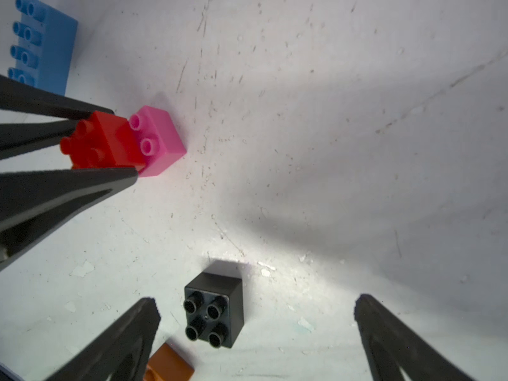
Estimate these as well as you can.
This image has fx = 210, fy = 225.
**If a reach ended at the pink brick near (159, 142) instead of the light-blue brick near (47, 46), which way must the arm go to fix it, left or right?**
Left

**With the photo rotated by one half turn, is the light-blue brick near (47, 46) to the left or right of the black brick near (214, 313)?**
Right

**Suppose the photo is turned upside down. Does the pink brick near (159, 142) end up nearer the top than the light-blue brick near (47, 46)?**
Yes

**If a printer prints this photo starting from its top edge, which of the black brick near (214, 313) or the light-blue brick near (47, 46) gets printed first?**
The light-blue brick

